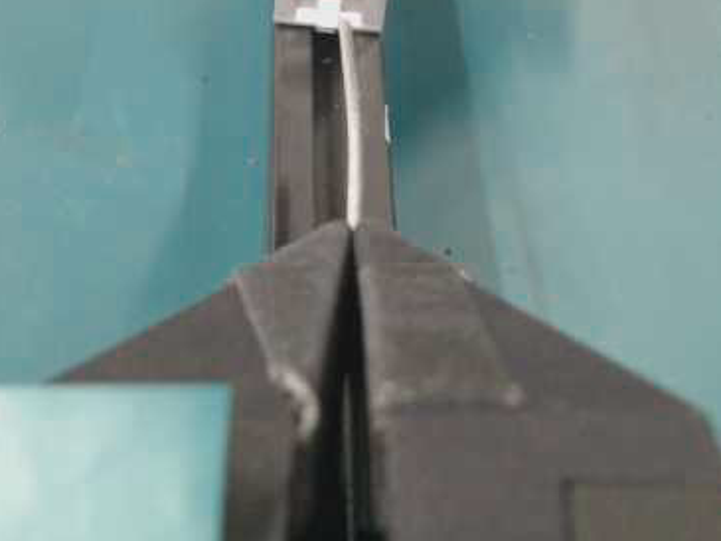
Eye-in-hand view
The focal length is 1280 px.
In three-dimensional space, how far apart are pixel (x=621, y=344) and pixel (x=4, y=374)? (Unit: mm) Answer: 108
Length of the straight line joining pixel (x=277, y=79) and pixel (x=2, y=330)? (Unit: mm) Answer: 62
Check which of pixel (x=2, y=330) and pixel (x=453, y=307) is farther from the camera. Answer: pixel (x=2, y=330)
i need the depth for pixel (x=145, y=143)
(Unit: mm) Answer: 250
